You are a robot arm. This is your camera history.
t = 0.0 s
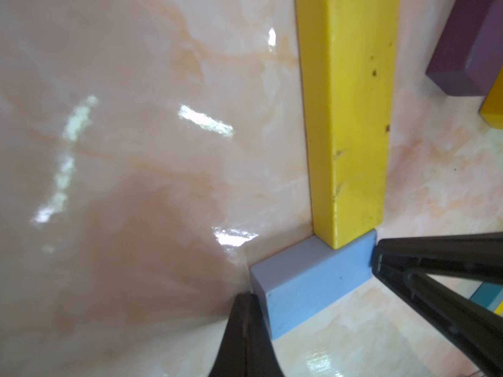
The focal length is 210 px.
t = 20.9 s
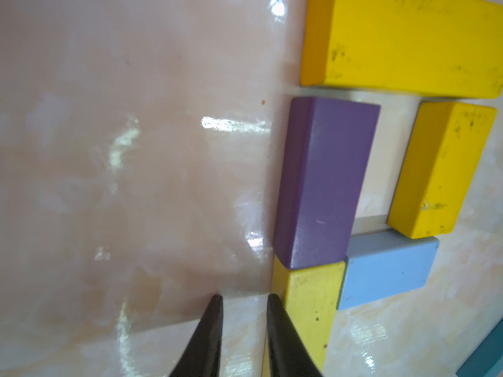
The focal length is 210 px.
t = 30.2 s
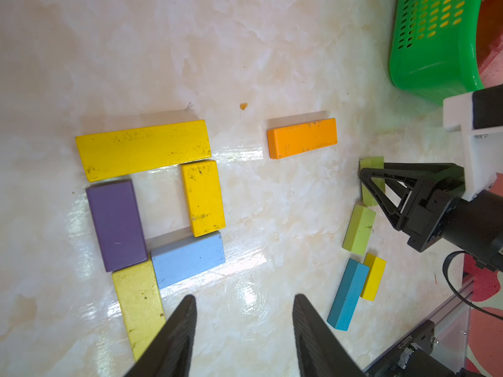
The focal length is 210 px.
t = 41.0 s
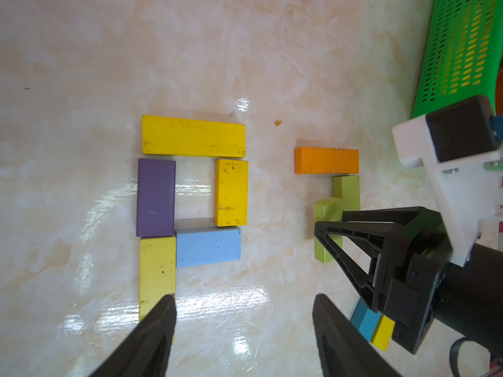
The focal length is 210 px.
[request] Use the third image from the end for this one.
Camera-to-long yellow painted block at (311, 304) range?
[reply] 9.5 centimetres
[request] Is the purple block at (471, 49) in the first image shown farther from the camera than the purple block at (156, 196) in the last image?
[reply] No
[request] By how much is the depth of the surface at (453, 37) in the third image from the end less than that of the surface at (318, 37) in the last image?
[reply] 17.6 centimetres
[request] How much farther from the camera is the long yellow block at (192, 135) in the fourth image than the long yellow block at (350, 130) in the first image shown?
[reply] 11.1 centimetres
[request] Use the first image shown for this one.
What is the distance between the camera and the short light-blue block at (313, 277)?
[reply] 8.6 centimetres
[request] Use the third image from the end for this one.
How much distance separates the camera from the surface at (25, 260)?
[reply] 6.6 centimetres
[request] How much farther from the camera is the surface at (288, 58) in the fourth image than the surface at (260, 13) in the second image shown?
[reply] 17.0 centimetres
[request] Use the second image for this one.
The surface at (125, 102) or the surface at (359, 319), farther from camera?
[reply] The surface at (359, 319)
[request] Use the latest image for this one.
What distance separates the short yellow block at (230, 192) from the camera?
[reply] 19.9 centimetres
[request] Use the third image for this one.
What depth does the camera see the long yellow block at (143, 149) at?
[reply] 15.5 centimetres
